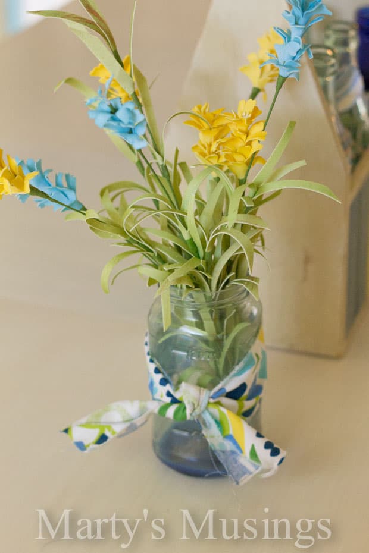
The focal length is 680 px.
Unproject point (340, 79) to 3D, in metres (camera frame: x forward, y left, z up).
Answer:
(0.84, -0.19, 0.24)

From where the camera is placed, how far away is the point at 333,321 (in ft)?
2.61

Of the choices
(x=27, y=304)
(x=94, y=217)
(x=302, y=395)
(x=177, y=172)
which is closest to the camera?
(x=94, y=217)

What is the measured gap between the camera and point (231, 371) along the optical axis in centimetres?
60

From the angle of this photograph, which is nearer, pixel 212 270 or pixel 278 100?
pixel 212 270

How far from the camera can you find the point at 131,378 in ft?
2.57

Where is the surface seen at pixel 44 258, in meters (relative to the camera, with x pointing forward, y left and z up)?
(0.96, 0.20, 0.03)

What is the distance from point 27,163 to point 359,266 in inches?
20.2

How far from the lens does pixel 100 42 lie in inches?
18.7

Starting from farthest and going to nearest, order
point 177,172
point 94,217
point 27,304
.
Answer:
point 27,304
point 177,172
point 94,217

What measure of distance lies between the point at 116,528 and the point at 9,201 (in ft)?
1.71

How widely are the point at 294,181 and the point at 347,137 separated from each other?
32cm

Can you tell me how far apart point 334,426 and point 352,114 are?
1.28 ft

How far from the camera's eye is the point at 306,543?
22.0 inches

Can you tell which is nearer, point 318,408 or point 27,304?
point 318,408

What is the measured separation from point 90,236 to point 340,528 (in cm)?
51

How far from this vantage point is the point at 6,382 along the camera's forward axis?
0.77 meters

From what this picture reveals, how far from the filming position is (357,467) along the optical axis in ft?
2.09

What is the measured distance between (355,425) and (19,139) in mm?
581

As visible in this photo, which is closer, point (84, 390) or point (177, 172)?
point (177, 172)

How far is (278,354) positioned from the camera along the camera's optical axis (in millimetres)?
826

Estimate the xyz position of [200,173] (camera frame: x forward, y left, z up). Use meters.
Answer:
(0.53, -0.01, 0.08)

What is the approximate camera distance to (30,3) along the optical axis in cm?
108
